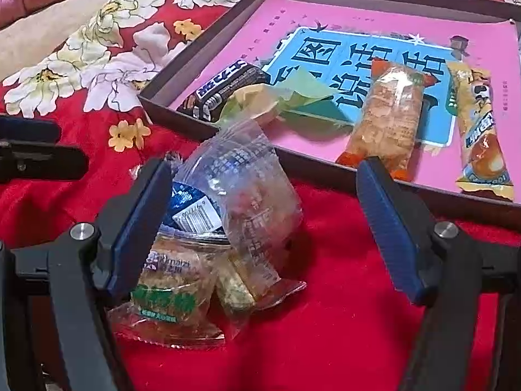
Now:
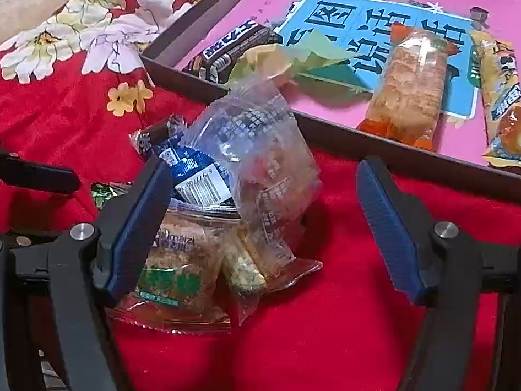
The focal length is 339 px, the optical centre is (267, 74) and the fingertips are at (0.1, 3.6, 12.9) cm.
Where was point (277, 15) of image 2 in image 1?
[266, 53]
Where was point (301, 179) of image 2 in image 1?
[282, 209]
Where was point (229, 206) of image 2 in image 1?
[221, 233]
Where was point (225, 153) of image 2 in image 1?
[214, 187]
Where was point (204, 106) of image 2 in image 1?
[196, 144]
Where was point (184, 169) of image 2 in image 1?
[179, 201]
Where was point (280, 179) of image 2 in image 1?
[262, 209]
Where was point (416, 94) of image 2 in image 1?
[391, 128]
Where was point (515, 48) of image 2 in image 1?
[492, 75]
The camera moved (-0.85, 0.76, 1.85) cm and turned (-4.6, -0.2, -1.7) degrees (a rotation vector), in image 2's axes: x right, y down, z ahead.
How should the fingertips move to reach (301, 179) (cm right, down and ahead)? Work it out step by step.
Same point in image 1: (282, 209)
Lens distortion: small
Without the rotation = (282, 209) rotated by (4.6, 0.2, 1.7) degrees = (279, 179)
Disparity in x = 279 - 301 = -22 px
Pixels from centre = 279 - 267 = 12 px
Depth = (focal length * move right - pixels from centre * move ahead) / disparity = (339 * (-0.85) - 12 * 1.85) / (-22) = (-288.15 - 22.2) / (-22) = -310.35 / (-22) = 14.1 cm
Right of the camera: about 1.5 cm
Down from the camera: about 4.5 cm
Offset = (right, down, depth) - fingertips = (1.5, 4.5, 14.1) - (0.1, 3.6, 12.9) = (1.4, 0.9, 1.2) cm
If I closed now, would that point be between the fingertips? maybe
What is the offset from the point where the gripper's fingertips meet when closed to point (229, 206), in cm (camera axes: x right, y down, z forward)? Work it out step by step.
Same point in image 1: (221, 233)
Lens distortion: too large to triangulate
Depth: about 16.0 cm
Right of the camera: about -1.9 cm
Down from the camera: about 6.6 cm
Offset = (right, down, depth) - fingertips = (-1.9, 6.6, 16.0) - (0.1, 3.6, 12.9) = (-2.0, 3.0, 3.1) cm
If I closed now, would that point be between the fingertips? no
